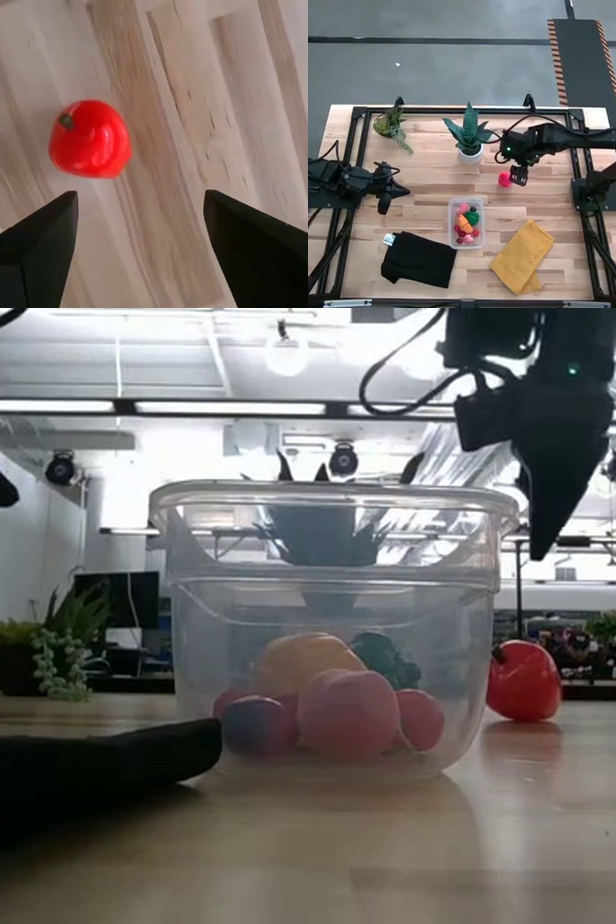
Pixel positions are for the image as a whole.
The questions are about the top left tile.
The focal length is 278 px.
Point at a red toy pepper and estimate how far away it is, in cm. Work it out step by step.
Position in the image: (90, 139)
Edge pixels: (50, 139), (129, 139)
Span in the image = 129 - 50 = 79 px
Physical span: about 5.6 cm
Depth = focal length * physical span / span in the image = 278 * 5.6 / 79 = 19.7 cm
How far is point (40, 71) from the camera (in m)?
0.22
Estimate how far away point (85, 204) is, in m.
0.24
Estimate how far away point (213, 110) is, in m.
0.24
